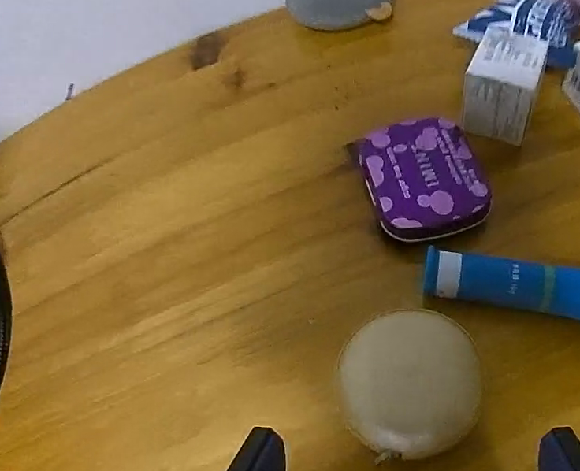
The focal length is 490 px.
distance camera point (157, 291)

I'd estimate 21.9 centimetres.

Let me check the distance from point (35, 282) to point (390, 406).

Around 20.1 centimetres.

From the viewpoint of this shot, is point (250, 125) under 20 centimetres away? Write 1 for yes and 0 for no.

0

